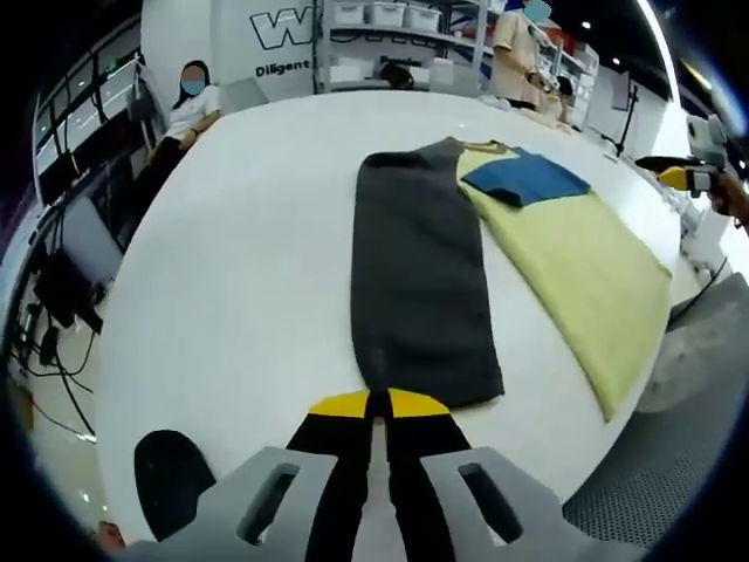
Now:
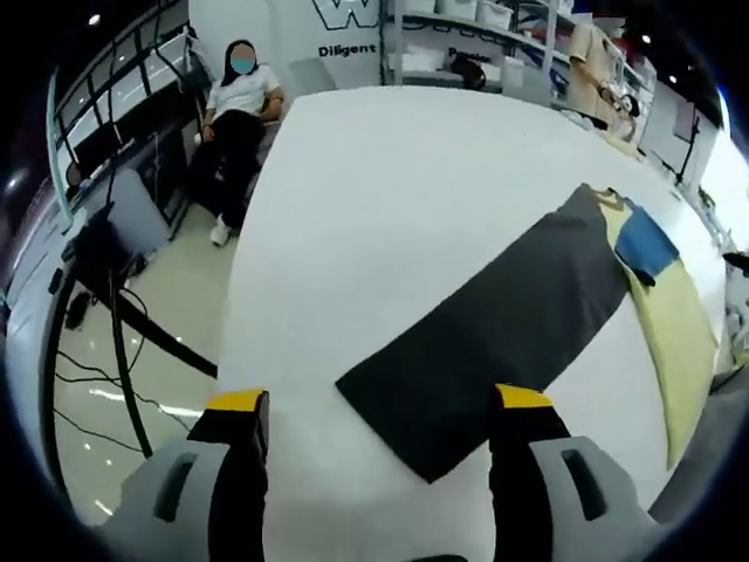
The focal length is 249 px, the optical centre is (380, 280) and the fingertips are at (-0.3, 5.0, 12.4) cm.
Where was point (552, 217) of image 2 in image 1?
[381, 155]
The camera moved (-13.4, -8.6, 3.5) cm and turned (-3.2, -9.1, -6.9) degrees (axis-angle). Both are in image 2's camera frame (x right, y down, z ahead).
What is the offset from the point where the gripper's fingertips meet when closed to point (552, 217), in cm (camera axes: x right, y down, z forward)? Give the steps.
Match in image 1: (381, 155)
Lens distortion: too large to triangulate
Depth ≈ 23.3 cm
Right of the camera ≈ 20.1 cm
Down from the camera ≈ -7.4 cm
Offset = (right, down, depth) - fingertips = (20.1, -7.4, 23.3) - (-0.3, 5.0, 12.4) = (20.4, -12.4, 10.9) cm
Between the fingers? no
